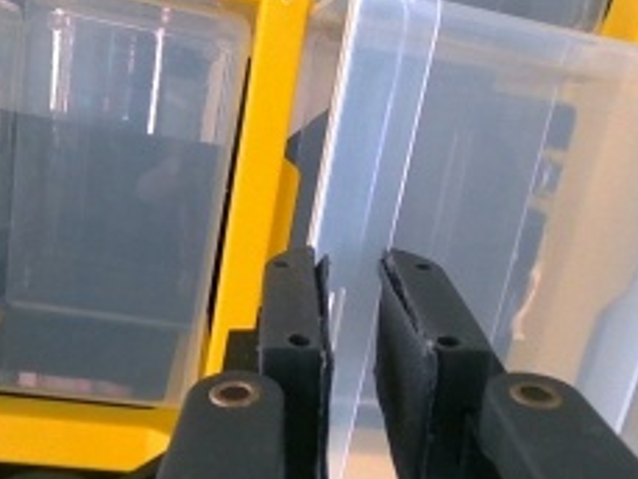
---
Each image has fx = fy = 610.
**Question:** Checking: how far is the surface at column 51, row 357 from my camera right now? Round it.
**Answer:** Approx. 17 cm

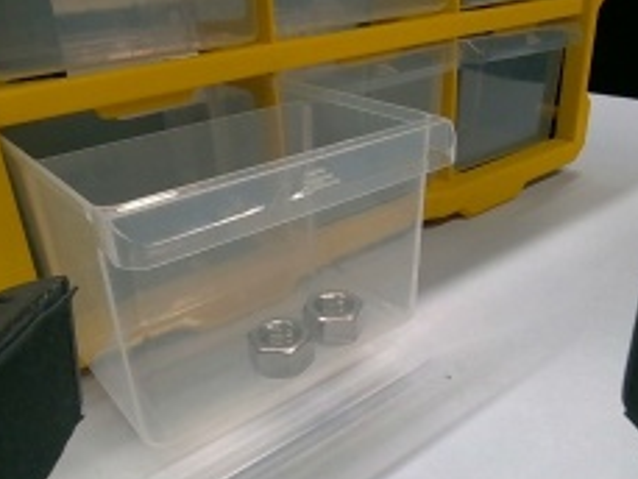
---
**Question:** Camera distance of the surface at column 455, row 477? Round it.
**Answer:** Approx. 20 cm

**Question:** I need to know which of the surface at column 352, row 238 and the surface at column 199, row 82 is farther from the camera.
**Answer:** The surface at column 199, row 82

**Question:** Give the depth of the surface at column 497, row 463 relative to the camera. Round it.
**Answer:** Approx. 20 cm

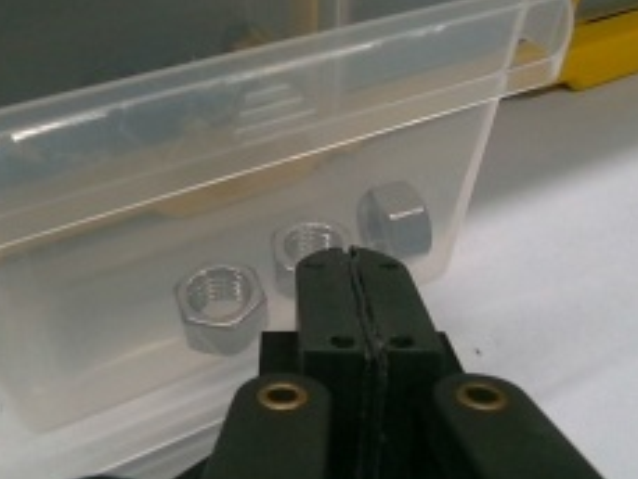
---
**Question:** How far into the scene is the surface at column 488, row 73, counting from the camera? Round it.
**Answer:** Approx. 12 cm

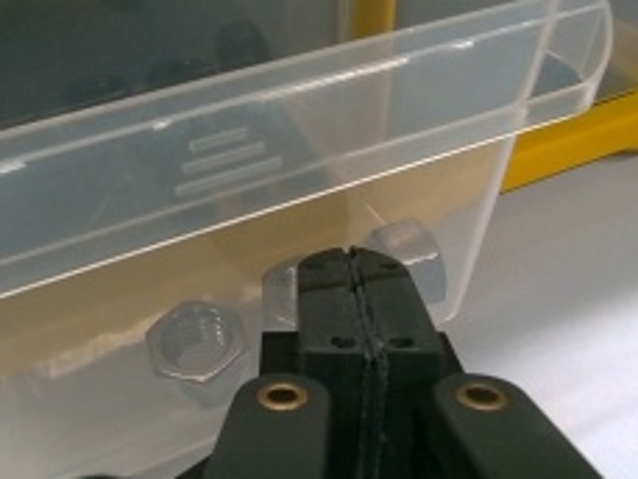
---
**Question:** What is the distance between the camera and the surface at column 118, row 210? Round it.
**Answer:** Approx. 7 cm

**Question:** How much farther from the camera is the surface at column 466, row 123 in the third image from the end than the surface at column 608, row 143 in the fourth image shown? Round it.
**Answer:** 16 cm

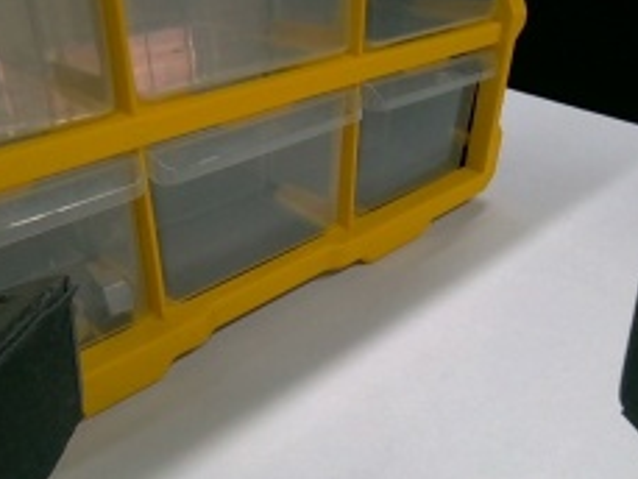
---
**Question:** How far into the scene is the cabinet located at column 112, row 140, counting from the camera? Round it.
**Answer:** Approx. 21 cm

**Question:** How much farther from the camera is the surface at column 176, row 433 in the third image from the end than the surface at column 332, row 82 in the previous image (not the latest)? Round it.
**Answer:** 9 cm

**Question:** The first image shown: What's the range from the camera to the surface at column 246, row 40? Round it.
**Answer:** Approx. 16 cm

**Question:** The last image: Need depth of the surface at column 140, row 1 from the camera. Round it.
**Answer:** Approx. 21 cm

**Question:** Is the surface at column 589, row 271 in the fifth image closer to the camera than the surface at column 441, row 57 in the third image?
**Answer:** No

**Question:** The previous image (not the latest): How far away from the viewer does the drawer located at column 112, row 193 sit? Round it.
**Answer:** Approx. 7 cm

